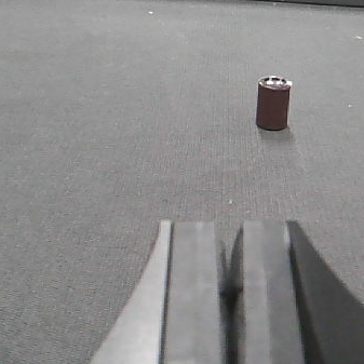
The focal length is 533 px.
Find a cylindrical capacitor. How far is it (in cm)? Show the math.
Position in the image: (273, 103)
Edge pixels: (270, 130), (275, 76)
Span in the image = √((275 − 270)² + (130 − 76)²) = 54 px
Actual span ≈ 4.8 cm
Depth = focal length × actual span ÷ span in the image = 533 × 4.8 ÷ 54 = 47.4 cm
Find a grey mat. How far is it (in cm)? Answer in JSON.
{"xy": [44, 144], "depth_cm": 43.0}
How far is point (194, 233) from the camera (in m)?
0.10
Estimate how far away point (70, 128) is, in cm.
45.6
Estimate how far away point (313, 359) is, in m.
0.07
